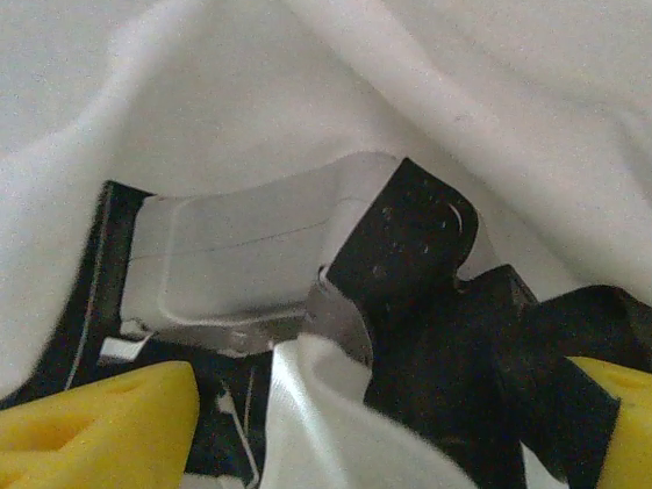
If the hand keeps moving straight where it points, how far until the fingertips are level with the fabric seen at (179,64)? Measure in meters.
0.049 m
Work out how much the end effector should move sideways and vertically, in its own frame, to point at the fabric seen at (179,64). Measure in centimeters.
left 4.8 cm and up 5.5 cm
